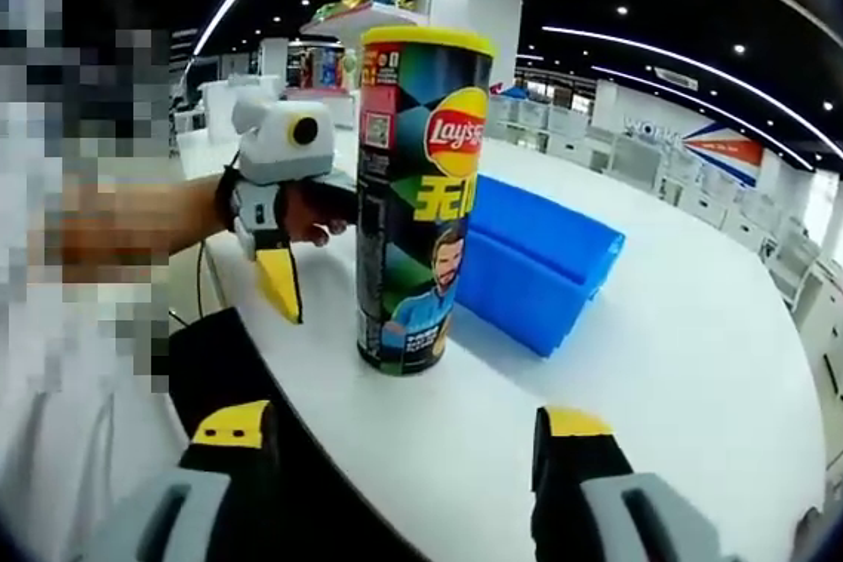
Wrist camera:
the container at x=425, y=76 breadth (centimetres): 5.8
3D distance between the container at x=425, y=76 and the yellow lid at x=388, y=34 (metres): 0.026
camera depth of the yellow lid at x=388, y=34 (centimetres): 11.0
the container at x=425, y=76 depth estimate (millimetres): 117
